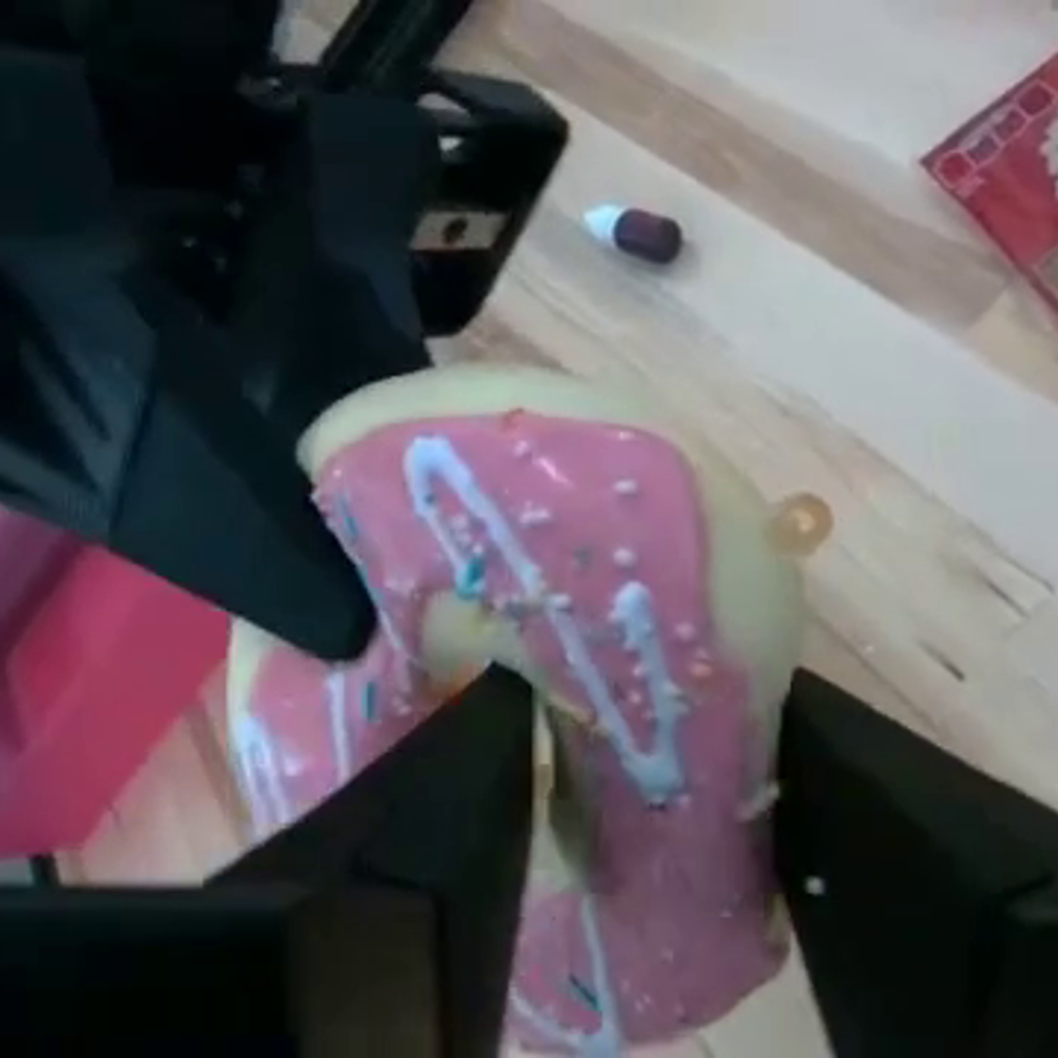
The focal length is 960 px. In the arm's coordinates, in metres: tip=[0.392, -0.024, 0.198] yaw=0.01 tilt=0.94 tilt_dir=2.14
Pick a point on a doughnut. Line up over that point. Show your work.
Doughnut: pixel (551, 530)
Spot straight below the gripper: (651, 697)
Error right in the image ≈ 0.004 m
Error up in the image ≈ 0.011 m
Image right, in the arm's axes = (cos(yaw), sin(yaw)) = (cos(0.01), sin(0.01)) = (1.000, 0.010)
Image up, in the arm's axes = (-sin(yaw), cos(yaw)) = (-0.010, 1.000)
Move = error right × image right + error up × image up = 0.004 × (1.000, 0.010) + 0.011 × (-0.010, 1.000) = (0.004, 0.011) m
New position = tip + move = (0.392, -0.024) + (0.004, 0.011) = (0.396, -0.013) m
Length of the move = √(0.004² + 0.011²) = 0.012 m
Lined up to begin with (within 0.02 m)? 0.012 < 0.02, so yes
